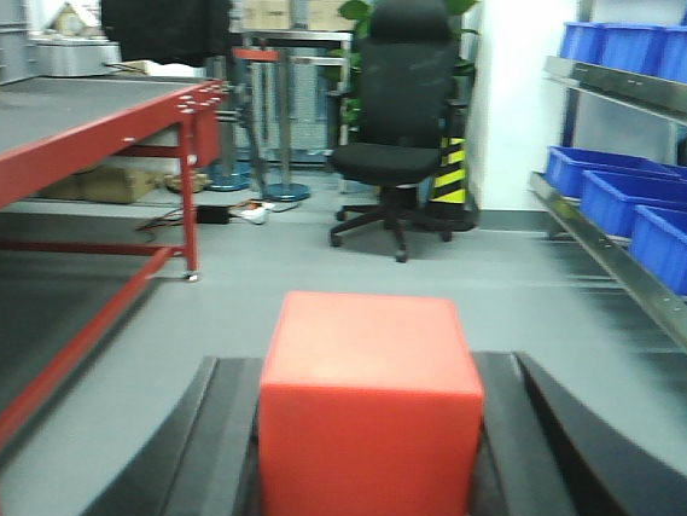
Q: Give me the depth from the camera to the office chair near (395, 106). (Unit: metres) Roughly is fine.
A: 3.0 m.
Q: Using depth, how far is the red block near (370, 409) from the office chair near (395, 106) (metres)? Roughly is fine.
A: 3.1 m.
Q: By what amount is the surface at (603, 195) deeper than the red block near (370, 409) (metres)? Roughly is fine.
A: 2.0 m.
